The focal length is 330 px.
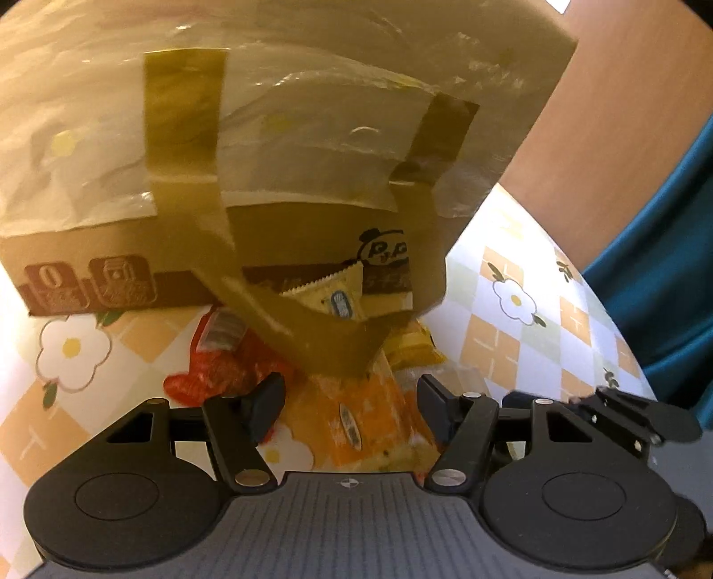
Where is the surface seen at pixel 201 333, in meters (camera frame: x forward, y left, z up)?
(0.153, 0.075, -0.017)

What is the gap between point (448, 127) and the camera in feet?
0.332

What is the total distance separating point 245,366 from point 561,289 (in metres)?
0.307

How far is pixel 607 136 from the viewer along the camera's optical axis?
1.170 feet

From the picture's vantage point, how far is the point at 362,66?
7.9 centimetres

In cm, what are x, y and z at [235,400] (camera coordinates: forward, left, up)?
(9.7, 3.7, -3.2)

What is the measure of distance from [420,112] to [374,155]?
0.022 meters

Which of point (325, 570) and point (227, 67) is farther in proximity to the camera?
point (227, 67)

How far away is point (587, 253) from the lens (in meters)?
0.422

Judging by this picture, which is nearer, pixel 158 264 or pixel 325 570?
pixel 325 570

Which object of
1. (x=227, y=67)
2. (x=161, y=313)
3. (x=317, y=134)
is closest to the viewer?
(x=227, y=67)

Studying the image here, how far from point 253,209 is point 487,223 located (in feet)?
0.925

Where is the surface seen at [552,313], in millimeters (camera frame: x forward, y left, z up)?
(264, -180, -14)

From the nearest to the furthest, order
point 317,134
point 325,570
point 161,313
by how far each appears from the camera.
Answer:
point 325,570 → point 317,134 → point 161,313

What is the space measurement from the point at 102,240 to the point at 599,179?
22.95 inches

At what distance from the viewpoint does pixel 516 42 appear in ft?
0.246

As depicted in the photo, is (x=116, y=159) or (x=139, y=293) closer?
(x=116, y=159)

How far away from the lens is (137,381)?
13.6 cm

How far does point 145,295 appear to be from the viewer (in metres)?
0.140

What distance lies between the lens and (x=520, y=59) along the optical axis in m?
0.080

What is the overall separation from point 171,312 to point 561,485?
0.589ft

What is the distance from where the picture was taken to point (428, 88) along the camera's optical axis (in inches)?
3.47

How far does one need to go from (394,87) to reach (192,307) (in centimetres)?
14.0
